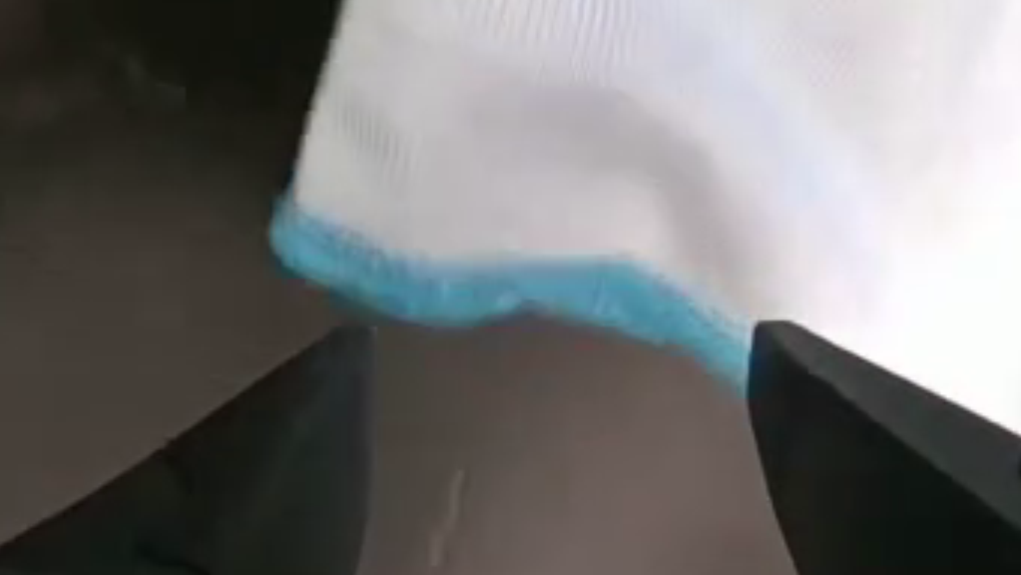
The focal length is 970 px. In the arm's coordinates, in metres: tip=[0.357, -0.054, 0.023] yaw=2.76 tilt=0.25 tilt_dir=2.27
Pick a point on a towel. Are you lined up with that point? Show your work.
Towel: pixel (881, 34)
Spot straight below the gripper: (523, 279)
Gap right in the picture ≈ 0.048 m
Gap up in the picture ≈ 0.029 m
Picture right, in the arm's axes = (cos(yaw), sin(yaw)) = (cos(2.76), sin(2.76)) = (-0.928, 0.372)
Picture up, in the arm's axes = (-sin(yaw), cos(yaw)) = (-0.372, -0.928)
Move = gap right * picture right + gap up * picture up = 0.048 * (-0.928, 0.372) + 0.029 * (-0.372, -0.928) = (-0.055, -0.009) m
Target = tip + move = (0.357, -0.054) + (-0.055, -0.009) = (0.302, -0.063) m
Length of the move = sqrt((-0.055)^2 + (-0.009)^2) = 0.056 m
Lined up (within 0.02 m)? 0.056 >= 0.02, so no
